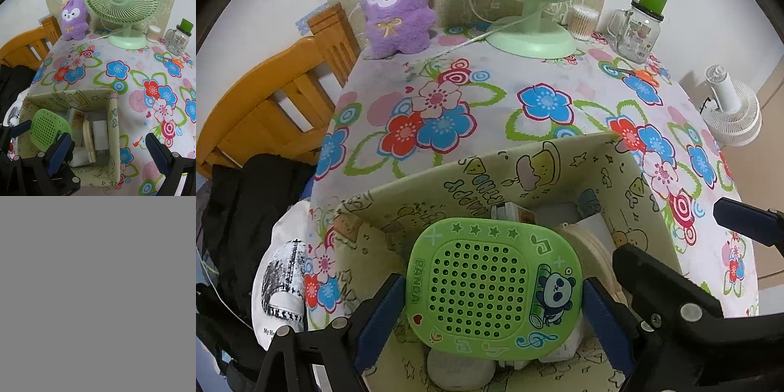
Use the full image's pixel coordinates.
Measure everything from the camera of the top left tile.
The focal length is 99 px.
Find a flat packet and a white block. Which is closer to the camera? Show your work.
Flat packet: at (77, 117), depth ≈ 20.0 cm
White block: at (101, 135), depth ≈ 17.7 cm
Depths: 17.7 < 20.0
Closer to the camera: white block
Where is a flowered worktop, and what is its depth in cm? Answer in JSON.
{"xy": [141, 69], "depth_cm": 29.4}
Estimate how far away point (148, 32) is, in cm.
33.1
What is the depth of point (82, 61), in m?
0.309
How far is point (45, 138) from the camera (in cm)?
13.5
